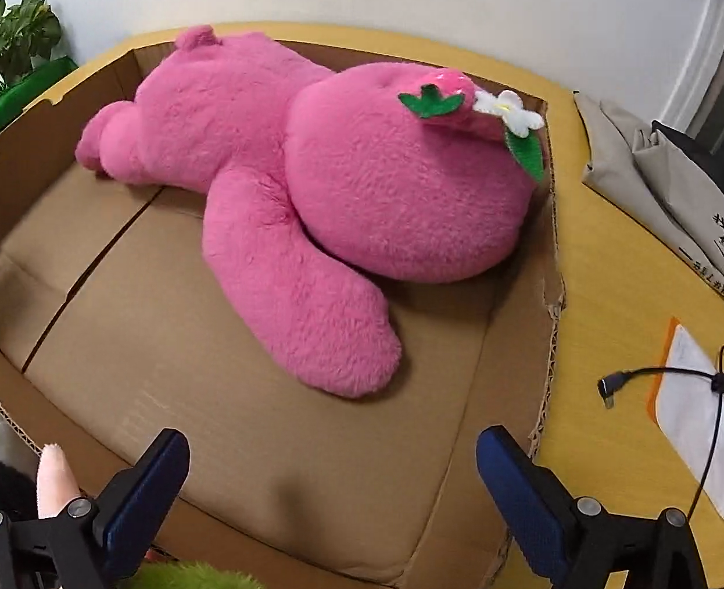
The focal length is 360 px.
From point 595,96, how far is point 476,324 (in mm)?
680

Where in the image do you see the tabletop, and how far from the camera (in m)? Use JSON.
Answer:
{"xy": [621, 322], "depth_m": 0.231}

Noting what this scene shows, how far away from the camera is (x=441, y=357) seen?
7.65 inches

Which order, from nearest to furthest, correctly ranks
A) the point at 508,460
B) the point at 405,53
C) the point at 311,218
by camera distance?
1. the point at 508,460
2. the point at 311,218
3. the point at 405,53

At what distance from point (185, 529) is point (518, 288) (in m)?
0.198

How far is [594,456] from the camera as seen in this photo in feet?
0.568

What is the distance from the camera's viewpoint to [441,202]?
0.486 ft

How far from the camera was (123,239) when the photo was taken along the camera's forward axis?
0.224 meters

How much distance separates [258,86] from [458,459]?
22.5cm

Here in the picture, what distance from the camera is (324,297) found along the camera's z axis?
0.531 ft

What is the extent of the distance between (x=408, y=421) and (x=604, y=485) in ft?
0.467

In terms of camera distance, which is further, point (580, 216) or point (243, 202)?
point (580, 216)

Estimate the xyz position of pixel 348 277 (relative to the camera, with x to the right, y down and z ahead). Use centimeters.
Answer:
(-0.6, -0.8, 16.9)

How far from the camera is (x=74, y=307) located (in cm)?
18.9

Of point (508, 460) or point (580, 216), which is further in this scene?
point (580, 216)

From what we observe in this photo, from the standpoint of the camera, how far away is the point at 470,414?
169 mm

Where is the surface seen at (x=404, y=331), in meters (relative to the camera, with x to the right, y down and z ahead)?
(0.024, 0.021, 0.201)

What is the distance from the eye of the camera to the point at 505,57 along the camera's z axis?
1.806 feet
